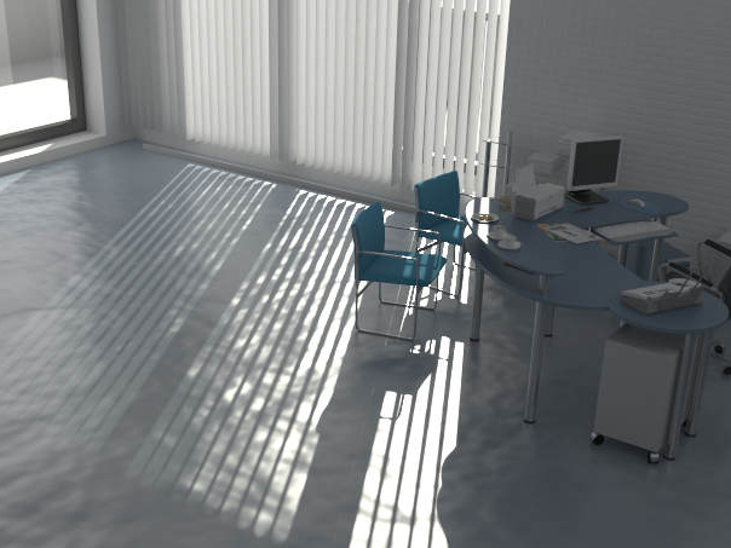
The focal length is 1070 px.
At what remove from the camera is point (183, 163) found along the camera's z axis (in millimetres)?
10167

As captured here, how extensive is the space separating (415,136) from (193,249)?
212cm

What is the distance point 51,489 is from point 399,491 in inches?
64.9

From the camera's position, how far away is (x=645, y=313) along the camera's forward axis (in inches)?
207

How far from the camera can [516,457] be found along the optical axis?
5.42 meters

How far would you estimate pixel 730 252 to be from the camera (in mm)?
6455

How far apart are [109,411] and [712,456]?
3.19 m

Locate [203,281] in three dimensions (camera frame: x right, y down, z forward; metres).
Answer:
(-1.12, 0.05, 7.50)

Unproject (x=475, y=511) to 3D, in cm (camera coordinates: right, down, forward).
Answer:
(51, 111, 497)

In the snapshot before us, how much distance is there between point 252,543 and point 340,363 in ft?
6.04

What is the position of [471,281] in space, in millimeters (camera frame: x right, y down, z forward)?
(757, 54, 7650)

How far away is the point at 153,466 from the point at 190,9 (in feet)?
18.6

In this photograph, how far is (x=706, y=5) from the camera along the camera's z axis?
23.8 ft

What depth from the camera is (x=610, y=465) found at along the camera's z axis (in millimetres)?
5378

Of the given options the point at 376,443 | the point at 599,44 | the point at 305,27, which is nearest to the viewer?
the point at 376,443

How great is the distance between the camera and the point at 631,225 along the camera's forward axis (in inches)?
263

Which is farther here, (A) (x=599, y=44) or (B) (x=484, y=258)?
(A) (x=599, y=44)

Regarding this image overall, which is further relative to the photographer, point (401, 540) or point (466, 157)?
point (466, 157)

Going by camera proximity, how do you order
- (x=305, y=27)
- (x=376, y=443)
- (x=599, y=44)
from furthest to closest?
(x=305, y=27) > (x=599, y=44) > (x=376, y=443)

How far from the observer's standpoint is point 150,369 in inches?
245

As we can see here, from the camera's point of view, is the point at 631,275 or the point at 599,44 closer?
the point at 631,275

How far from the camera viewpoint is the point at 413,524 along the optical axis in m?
4.85

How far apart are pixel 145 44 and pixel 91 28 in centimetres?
53
